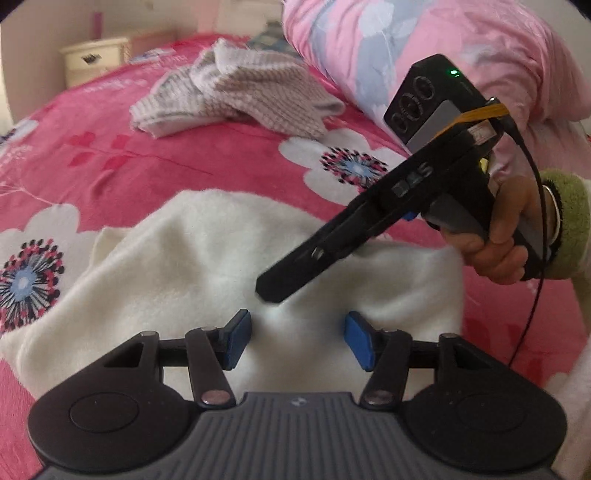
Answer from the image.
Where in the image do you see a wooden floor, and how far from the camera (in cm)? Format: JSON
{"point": null, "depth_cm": null}

I want the one farther from the camera, the surface at column 273, row 84 or the surface at column 335, row 66. Format: JSON
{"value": "surface at column 335, row 66"}

Tell me the distance between the surface at column 423, row 230 and the grey knit garment at column 240, row 96. (in cm) Format: JSON
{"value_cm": 36.6}

Tell me the distance between the camera and the surface at column 177, row 54. (in cm) Format: JSON
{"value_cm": 70.2}

Any idea how far the pink floral bed cover at column 185, row 163 is from the surface at column 99, row 385? (in cm) Format: JSON
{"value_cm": 35.6}

Where in the image do you see a rolled pink quilt, and how far from the camera (in cm)? Format: JSON
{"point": [406, 48], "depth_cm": 36.0}

